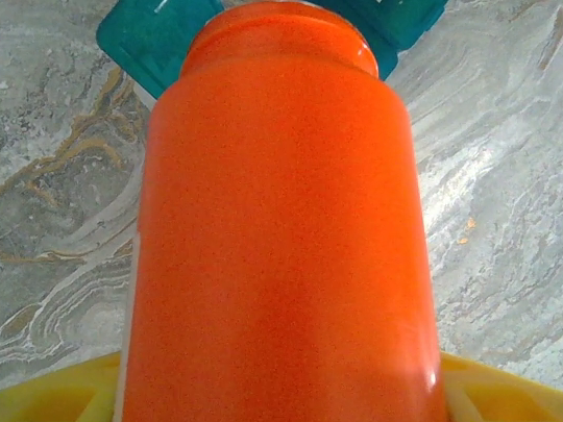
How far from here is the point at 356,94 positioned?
0.07 m

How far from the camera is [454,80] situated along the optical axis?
0.503ft

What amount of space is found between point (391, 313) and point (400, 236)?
1.3 centimetres

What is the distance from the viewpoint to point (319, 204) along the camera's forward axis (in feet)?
0.20

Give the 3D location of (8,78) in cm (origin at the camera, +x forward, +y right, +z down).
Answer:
(12.5, -8.5, -4.1)

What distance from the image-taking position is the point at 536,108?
0.16 m

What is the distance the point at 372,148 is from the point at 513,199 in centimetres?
12.4

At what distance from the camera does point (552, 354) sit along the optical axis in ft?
0.58

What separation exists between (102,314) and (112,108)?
7.0 centimetres

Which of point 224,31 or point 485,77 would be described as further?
point 485,77

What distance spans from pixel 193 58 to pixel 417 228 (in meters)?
0.05

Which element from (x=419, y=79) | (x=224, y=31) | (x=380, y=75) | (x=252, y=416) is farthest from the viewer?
(x=419, y=79)

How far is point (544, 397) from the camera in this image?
0.06 meters

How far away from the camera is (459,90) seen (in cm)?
15.4

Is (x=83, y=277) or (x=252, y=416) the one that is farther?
(x=83, y=277)

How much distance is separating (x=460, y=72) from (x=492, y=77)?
1.4cm

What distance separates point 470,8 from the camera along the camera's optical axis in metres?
0.15

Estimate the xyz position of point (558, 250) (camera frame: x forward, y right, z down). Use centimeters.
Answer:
(17.1, 11.6, 1.7)

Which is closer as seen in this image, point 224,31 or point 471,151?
point 224,31

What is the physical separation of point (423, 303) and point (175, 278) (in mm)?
39

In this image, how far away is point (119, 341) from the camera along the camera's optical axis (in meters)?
0.14

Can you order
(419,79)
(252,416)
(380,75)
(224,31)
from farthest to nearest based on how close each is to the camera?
(419,79) > (380,75) > (224,31) > (252,416)

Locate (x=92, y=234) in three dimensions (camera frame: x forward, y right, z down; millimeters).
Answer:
(136, -64, 8)
